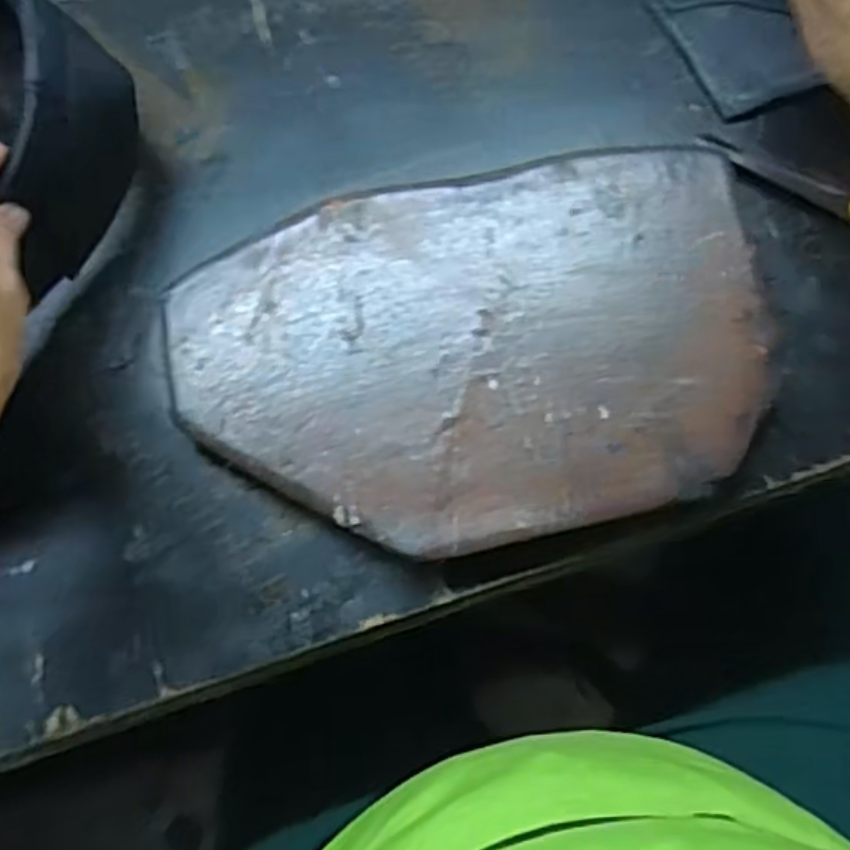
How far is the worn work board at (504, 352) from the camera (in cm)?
40.0
